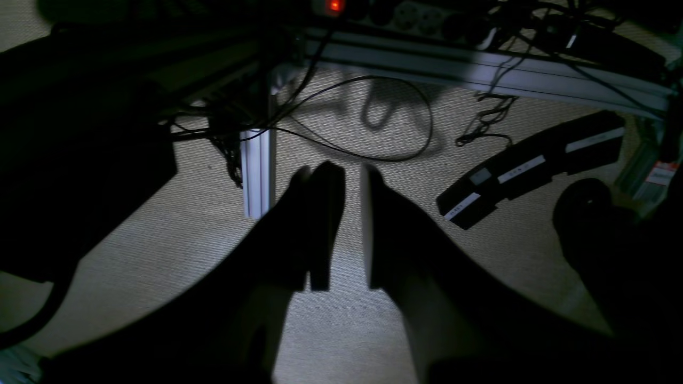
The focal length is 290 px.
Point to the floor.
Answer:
(341, 330)

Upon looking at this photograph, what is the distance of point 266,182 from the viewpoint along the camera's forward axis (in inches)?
24.87

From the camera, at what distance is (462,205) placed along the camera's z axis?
0.602 m
